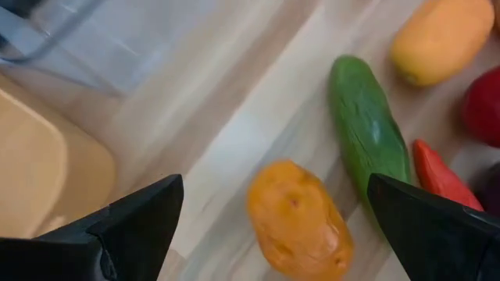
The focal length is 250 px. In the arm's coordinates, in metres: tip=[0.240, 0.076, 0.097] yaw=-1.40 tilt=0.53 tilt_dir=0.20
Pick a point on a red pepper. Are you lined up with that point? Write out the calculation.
Red pepper: pixel (441, 183)
Where the gripper would land: (269, 187)
Error right in the image ≈ 0.134 m
Error up in the image ≈ 0.003 m
Image right, in the arm's axes = (cos(yaw), sin(yaw)) = (cos(-1.40), sin(-1.40)) = (0.170, -0.985)
Image up, in the arm's axes = (-sin(yaw), cos(yaw)) = (0.985, 0.170)
Move = error right * image right + error up * image up = 0.134 * (0.170, -0.985) + 0.003 * (0.985, 0.170) = (0.026, -0.131) m
Target = tip + move = (0.240, 0.076) + (0.026, -0.131) = (0.266, -0.055) m
Distance to move = sqrt(0.026^2 + (-0.131)^2) = 0.134 m
Lined up (within 0.02 m)? 0.134 >= 0.02, so no
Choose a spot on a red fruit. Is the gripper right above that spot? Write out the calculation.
Red fruit: pixel (481, 106)
Where the gripper would land: (269, 187)
Error right in the image ≈ 0.151 m
Error up in the image ≈ 0.057 m
Image right, in the arm's axes = (cos(yaw), sin(yaw)) = (cos(-1.40), sin(-1.40)) = (0.170, -0.985)
Image up, in the arm's axes = (-sin(yaw), cos(yaw)) = (0.985, 0.170)
Move = error right * image right + error up * image up = 0.151 * (0.170, -0.985) + 0.057 * (0.985, 0.170) = (0.082, -0.139) m
Target = tip + move = (0.240, 0.076) + (0.082, -0.139) = (0.322, -0.063) m
Distance to move = sqrt(0.082^2 + (-0.139)^2) = 0.161 m
Lined up (within 0.02 m)? 0.161 >= 0.02, so no
